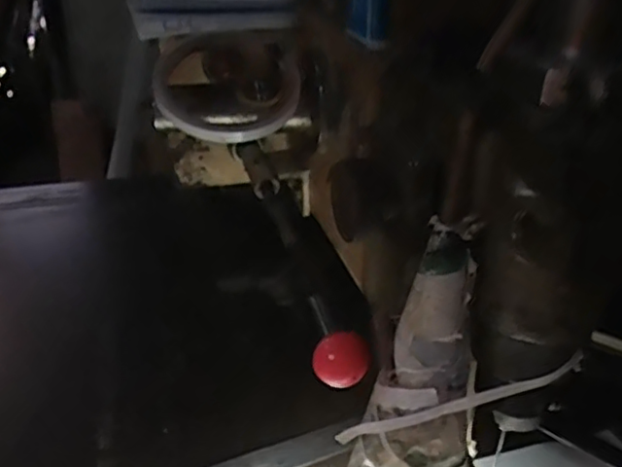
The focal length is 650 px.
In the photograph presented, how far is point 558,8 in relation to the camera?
25.1 cm

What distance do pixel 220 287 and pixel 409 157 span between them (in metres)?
0.542

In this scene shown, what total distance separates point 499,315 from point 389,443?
89 millimetres

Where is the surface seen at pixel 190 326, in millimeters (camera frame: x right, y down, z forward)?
(-133, 103, 731)

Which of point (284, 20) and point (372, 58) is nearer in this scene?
point (372, 58)

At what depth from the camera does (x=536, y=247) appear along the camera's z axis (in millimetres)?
256

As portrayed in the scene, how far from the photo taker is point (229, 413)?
555 mm

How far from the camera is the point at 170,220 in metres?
1.121

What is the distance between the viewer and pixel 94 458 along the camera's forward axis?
52.9cm

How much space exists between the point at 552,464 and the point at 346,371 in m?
0.284

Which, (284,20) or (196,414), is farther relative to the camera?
(196,414)

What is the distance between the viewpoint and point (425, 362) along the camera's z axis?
304mm

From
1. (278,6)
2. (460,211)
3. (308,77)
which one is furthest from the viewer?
(278,6)

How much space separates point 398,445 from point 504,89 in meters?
0.177

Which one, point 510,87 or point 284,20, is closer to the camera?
point 510,87

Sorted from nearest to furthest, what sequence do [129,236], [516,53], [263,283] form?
[516,53] < [263,283] < [129,236]

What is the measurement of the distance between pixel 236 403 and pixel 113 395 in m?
0.118

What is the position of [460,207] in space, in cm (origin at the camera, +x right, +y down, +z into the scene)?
(6.7, -1.2, 29.2)

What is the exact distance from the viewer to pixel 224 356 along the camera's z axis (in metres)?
0.623

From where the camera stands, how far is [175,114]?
1.297 feet

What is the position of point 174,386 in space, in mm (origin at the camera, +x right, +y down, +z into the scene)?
(-125, 140, 602)

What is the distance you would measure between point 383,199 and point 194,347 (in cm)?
41.6

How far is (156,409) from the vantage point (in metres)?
0.579
